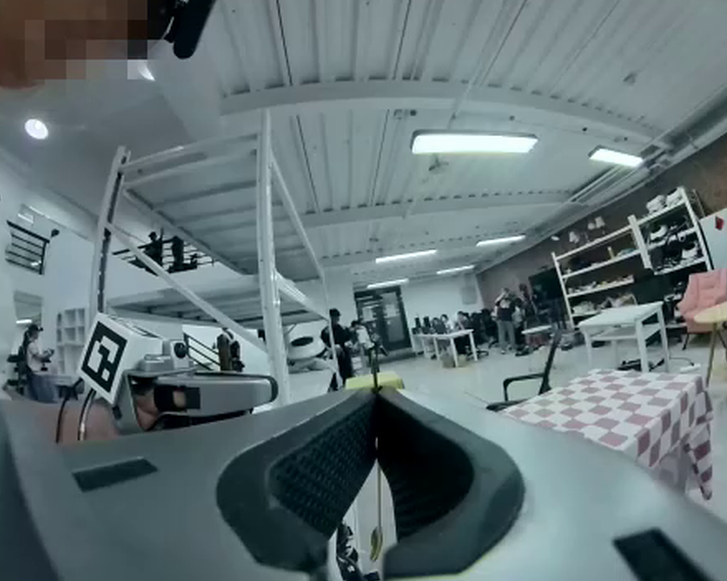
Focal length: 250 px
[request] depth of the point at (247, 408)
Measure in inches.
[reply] 8.3 inches
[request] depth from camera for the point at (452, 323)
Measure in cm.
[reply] 528.2 centimeters
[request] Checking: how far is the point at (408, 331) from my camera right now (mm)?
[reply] 5217 millimeters
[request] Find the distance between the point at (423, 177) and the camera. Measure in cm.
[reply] 282.5 centimeters
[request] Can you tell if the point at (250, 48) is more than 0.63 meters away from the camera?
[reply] yes
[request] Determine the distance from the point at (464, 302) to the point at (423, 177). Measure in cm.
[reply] 340.7 centimeters
